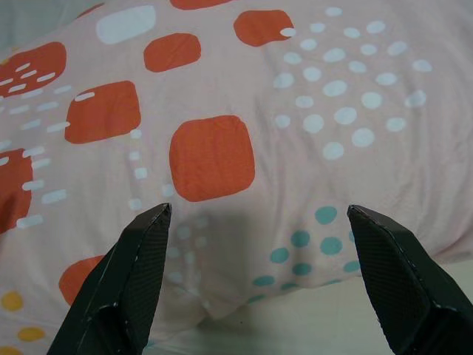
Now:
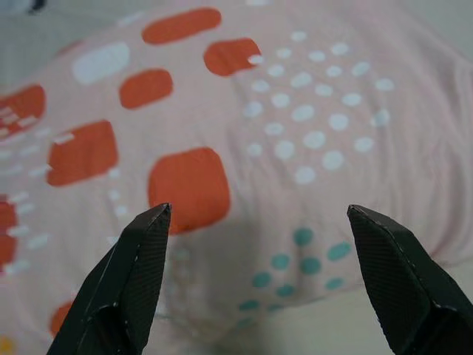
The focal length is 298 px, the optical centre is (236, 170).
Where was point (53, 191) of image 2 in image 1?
[72, 148]
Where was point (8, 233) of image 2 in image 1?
[23, 187]
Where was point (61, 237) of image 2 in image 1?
[77, 195]
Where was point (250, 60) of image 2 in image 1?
[282, 32]
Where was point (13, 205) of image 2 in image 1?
[29, 160]
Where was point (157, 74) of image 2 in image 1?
[184, 39]
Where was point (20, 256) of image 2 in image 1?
[34, 211]
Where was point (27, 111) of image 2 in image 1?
[47, 68]
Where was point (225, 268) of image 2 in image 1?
[243, 240]
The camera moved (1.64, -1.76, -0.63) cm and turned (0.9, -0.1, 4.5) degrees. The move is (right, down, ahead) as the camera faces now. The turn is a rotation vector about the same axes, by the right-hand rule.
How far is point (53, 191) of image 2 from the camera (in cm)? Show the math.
Match in image 1: (72, 148)
Lens distortion: small
Corrected for the turn = (72, 148) rotated by (-0.9, 0.1, -4.5) degrees = (72, 166)
Disparity in y = 166 - 191 = -25 px
Pixels from centre = 166 - 170 = -4 px
Depth = (focal length × move down - pixels from centre × move ahead) / disparity = (298 × (-1.76) - (-4) × (-0.63)) / (-25) = (-524.48 - 2.52) / (-25) = -527 / (-25) = 21.1 cm
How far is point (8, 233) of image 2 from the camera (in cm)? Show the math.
Match in image 1: (23, 187)
Lens distortion: small
Corrected for the turn = (23, 187) rotated by (-0.9, 0.1, -4.5) degrees = (26, 208)
Disparity in y = 208 - 233 = -25 px
Pixels from centre = 208 - 170 = 38 px
Depth = (focal length × move down - pixels from centre × move ahead) / disparity = (298 × (-1.76) - 38 × (-0.63)) / (-25) = (-524.48 - (-23.94)) / (-25) = -500.54 / (-25) = 20.0 cm
